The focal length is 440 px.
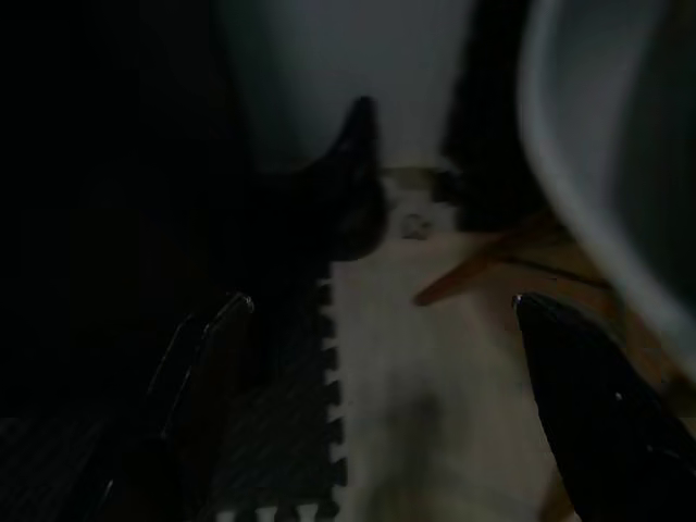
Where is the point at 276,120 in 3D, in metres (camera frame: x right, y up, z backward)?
(-0.137, 0.253, -0.811)

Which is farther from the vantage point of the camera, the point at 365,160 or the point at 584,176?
the point at 365,160

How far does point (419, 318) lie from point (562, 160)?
50.7 cm

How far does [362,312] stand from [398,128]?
1.137 ft

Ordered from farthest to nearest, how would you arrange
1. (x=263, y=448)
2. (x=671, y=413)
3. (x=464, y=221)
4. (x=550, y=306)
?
1. (x=464, y=221)
2. (x=263, y=448)
3. (x=550, y=306)
4. (x=671, y=413)

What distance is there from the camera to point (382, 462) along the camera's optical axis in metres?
0.64

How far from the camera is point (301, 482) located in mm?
615

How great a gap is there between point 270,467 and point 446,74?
690 millimetres

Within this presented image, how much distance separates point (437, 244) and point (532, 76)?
1.897 ft

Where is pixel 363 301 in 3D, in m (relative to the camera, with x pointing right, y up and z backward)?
(0.022, -0.079, -0.823)

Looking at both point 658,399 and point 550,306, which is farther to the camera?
point 550,306

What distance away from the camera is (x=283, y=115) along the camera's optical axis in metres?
0.81

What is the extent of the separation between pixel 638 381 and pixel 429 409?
0.66 meters

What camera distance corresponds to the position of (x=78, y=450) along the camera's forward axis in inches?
24.12

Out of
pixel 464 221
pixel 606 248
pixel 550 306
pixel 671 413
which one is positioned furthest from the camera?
pixel 464 221

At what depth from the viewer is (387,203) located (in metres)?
0.90

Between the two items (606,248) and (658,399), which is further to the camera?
(606,248)

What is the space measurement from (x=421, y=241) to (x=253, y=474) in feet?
1.71

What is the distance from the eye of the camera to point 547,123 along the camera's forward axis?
1.104 feet

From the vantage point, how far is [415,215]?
0.92 m

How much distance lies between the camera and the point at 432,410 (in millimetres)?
697

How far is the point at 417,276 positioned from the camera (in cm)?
85.8

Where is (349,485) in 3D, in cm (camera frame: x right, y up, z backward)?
(-0.3, -31.8, -62.0)
